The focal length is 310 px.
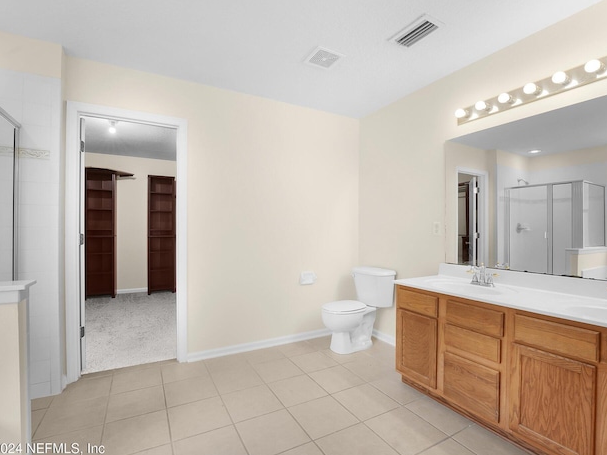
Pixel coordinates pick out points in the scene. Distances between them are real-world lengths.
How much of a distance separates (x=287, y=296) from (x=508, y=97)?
8.28 feet

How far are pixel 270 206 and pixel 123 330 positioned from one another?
2.32m

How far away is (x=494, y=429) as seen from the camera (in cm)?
176

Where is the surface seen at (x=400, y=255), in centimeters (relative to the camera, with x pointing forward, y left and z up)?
(307, -97, -28)

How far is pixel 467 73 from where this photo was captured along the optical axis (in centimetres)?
248

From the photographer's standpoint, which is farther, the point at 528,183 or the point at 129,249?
the point at 129,249

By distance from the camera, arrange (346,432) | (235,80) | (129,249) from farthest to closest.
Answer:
(129,249), (235,80), (346,432)

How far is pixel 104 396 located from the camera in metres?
2.15

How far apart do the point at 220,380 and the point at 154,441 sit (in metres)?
0.73

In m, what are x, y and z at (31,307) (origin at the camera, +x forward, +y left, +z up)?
(2.14, 1.92, -0.56)

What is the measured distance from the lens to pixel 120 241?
5563mm

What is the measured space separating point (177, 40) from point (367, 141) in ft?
7.03

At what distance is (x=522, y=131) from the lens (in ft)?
6.96

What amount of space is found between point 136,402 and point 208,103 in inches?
97.5

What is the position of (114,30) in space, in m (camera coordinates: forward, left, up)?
(2.04, 1.26, 1.31)

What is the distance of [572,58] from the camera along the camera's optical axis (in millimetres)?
1895

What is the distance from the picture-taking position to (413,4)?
1.81 m

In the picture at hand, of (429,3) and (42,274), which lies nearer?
(429,3)

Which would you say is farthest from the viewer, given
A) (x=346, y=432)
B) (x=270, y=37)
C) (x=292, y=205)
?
(x=292, y=205)

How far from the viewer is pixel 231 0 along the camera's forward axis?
1773 mm

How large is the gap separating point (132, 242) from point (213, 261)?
3659 mm

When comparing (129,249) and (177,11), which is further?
(129,249)

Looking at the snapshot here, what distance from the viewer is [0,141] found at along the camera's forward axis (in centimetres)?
194
